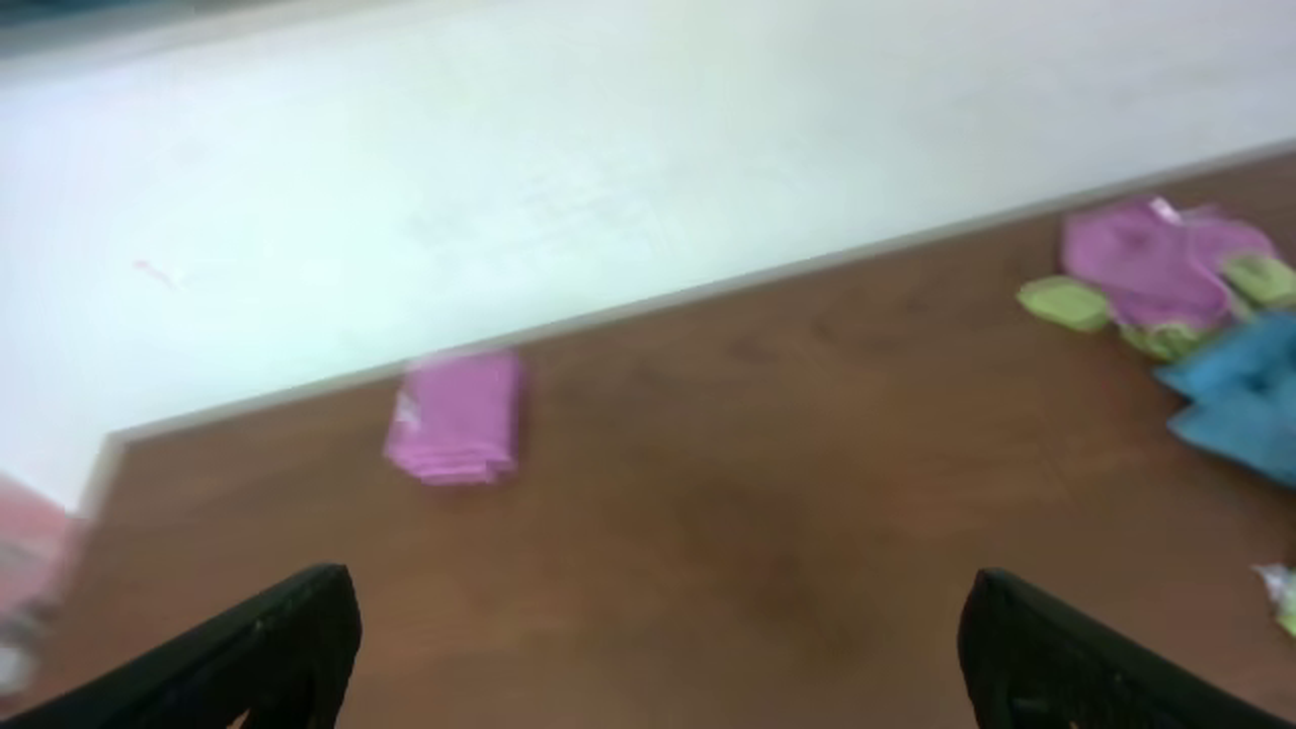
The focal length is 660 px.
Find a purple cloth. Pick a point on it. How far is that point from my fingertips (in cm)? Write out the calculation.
Where the fingertips would meet: pixel (645, 598), depth: about 9.5 cm
Purple cloth: pixel (456, 401), depth: about 66.8 cm
Forward = object depth - fingertip depth = 66.8 - 9.5 = 57.3 cm
Right of the fingertips: about -19.8 cm
Down from the fingertips: about 0.3 cm
Total distance = sqrt(forward^2 + right^2 + down^2) = sqrt(57.3^2 + (-19.8)^2 + 0.3^2) = 60.6 cm
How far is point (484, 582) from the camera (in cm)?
58.7
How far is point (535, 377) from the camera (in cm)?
73.7
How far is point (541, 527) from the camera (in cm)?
61.5
